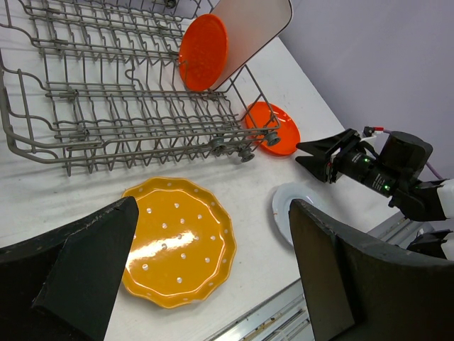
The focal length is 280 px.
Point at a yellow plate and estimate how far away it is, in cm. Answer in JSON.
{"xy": [183, 248], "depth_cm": 41.9}
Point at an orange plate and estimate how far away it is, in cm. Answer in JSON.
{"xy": [203, 49], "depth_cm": 55.8}
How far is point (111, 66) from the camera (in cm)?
54.2
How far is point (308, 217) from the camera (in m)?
0.116
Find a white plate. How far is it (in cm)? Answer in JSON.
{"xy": [287, 192], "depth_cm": 56.4}
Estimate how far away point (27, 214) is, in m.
0.359
